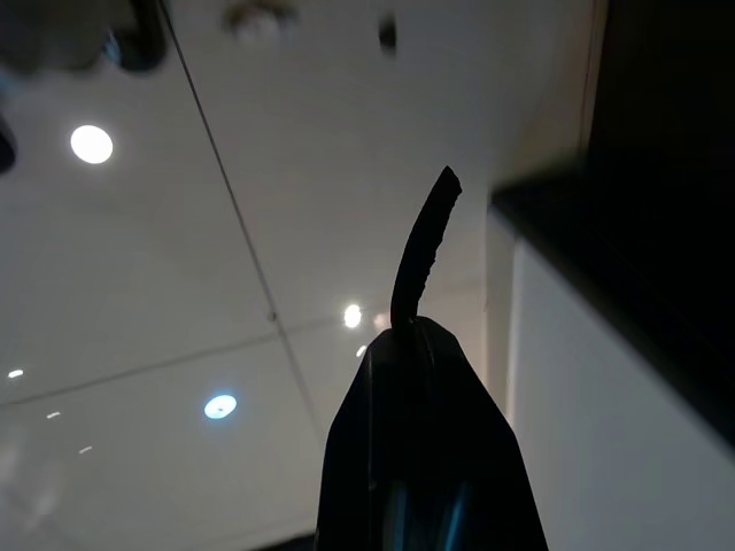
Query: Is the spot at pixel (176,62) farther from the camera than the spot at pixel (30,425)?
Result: No.
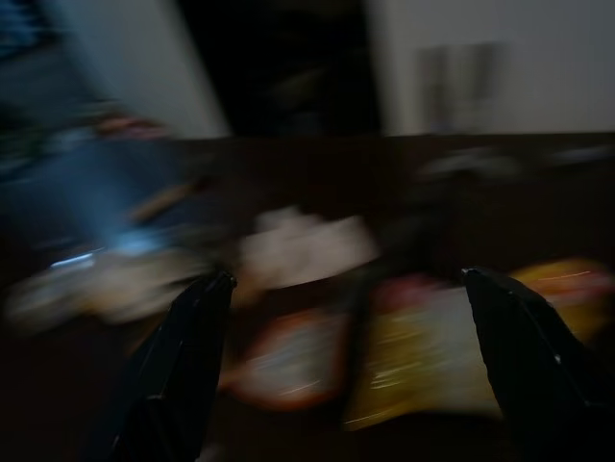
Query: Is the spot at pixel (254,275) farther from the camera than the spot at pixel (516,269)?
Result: Yes.
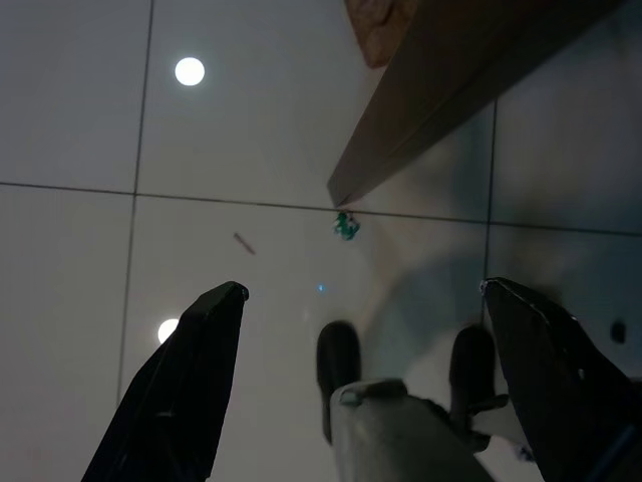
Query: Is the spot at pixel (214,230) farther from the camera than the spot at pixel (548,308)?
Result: Yes.
